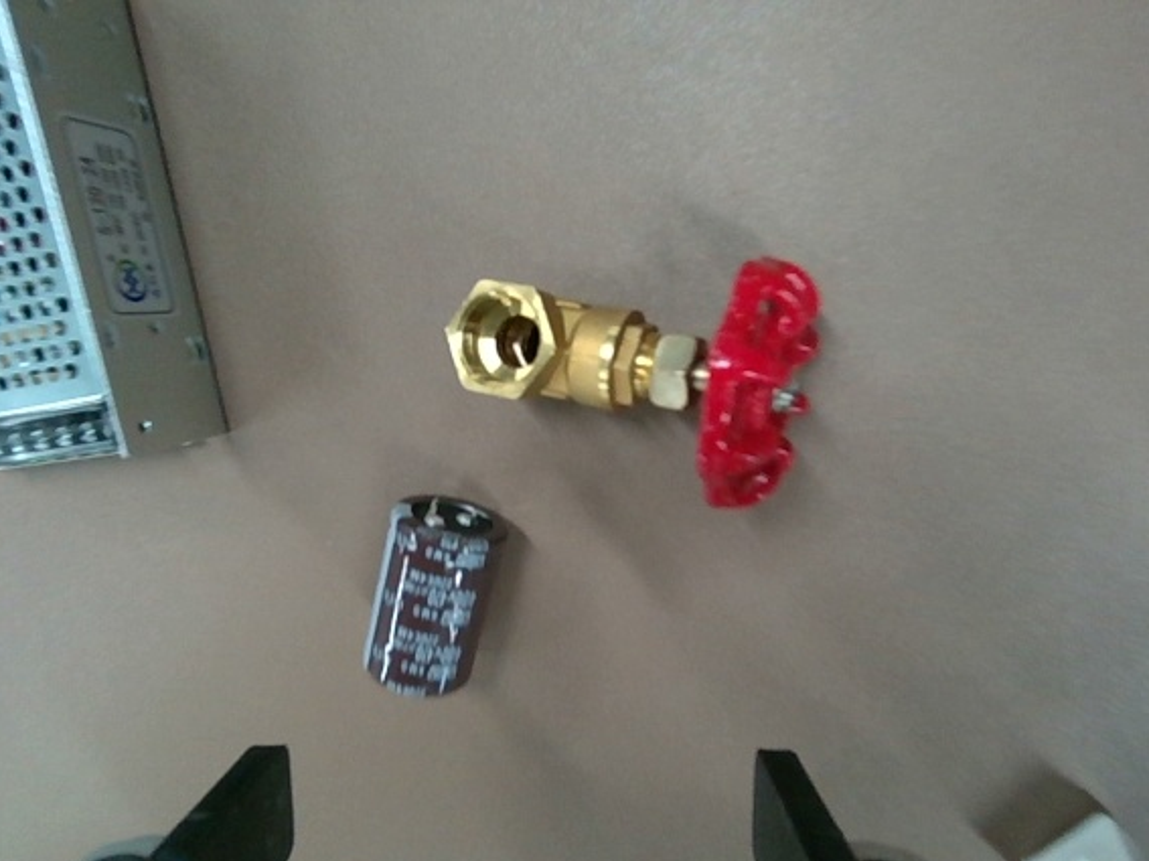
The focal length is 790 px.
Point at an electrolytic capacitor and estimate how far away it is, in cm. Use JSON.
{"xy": [446, 541], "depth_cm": 19.2}
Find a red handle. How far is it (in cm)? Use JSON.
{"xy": [764, 339], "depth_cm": 14.9}
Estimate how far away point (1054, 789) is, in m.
0.192
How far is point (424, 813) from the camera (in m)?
0.248
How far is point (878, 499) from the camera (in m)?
0.187
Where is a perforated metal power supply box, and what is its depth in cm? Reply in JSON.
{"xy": [63, 349], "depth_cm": 19.6}
